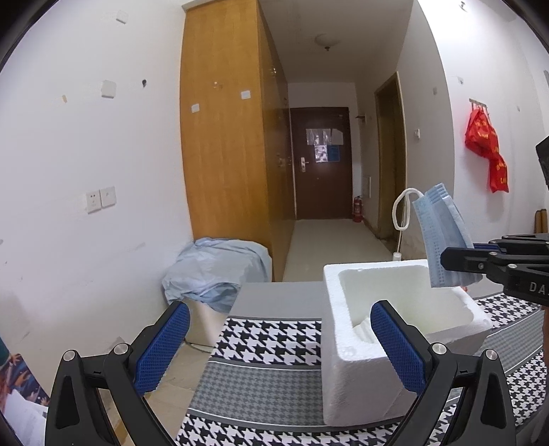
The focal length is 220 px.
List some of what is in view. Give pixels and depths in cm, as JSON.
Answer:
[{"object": "mask", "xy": [440, 235], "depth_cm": 14.4}]

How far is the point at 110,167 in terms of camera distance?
778 mm

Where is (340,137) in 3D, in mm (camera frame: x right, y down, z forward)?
(1159, -1525, 3539)

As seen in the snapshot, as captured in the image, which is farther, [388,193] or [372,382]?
[388,193]

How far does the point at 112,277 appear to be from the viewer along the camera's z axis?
2.514 ft

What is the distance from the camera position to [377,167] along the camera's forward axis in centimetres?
273.4

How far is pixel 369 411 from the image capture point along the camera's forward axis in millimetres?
159

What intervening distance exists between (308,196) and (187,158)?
2.78 m

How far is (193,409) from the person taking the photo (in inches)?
8.45

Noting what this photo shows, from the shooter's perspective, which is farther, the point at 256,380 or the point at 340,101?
the point at 340,101

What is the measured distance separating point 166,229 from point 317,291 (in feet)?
3.49

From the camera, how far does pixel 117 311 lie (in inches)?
29.72

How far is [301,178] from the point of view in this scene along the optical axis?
3.84 meters

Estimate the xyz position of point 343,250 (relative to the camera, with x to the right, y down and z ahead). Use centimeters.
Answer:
(85.6, 32.8, 258.1)

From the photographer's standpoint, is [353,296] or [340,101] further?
[340,101]

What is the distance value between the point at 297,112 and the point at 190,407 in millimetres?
4039

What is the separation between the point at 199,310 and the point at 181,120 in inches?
49.78

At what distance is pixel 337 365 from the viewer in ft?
0.47
